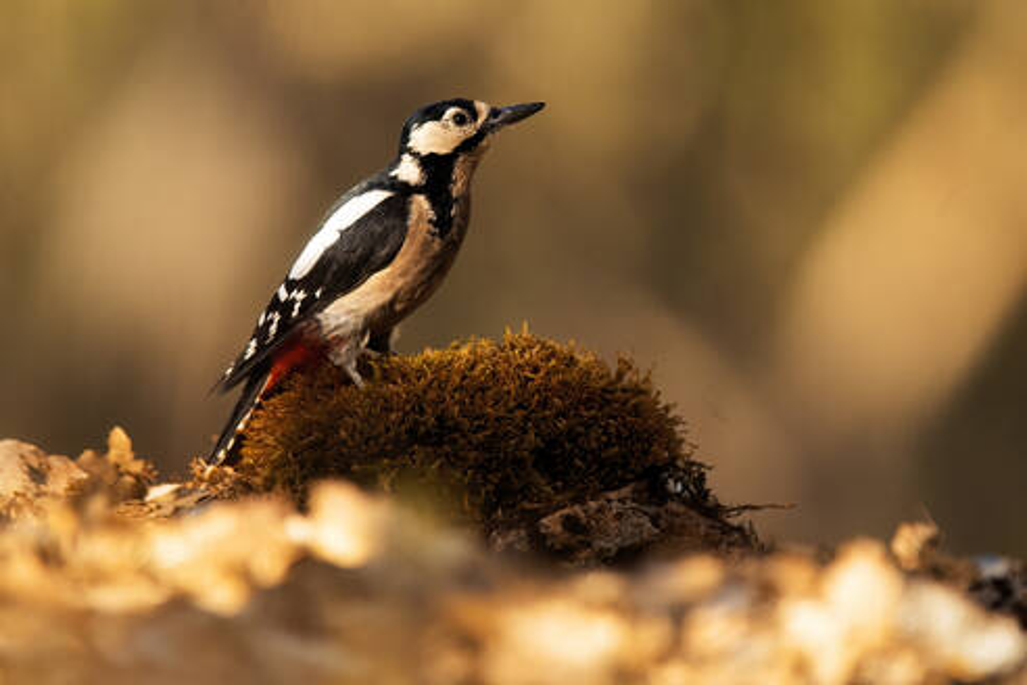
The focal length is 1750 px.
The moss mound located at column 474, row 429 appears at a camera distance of 729 millimetres.
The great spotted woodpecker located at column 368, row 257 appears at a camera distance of 834 millimetres.
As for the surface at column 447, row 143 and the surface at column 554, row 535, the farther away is the surface at column 447, row 143.
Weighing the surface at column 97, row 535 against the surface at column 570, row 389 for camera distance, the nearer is the surface at column 97, row 535.
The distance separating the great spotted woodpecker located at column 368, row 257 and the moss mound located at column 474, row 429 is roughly 141 millimetres.
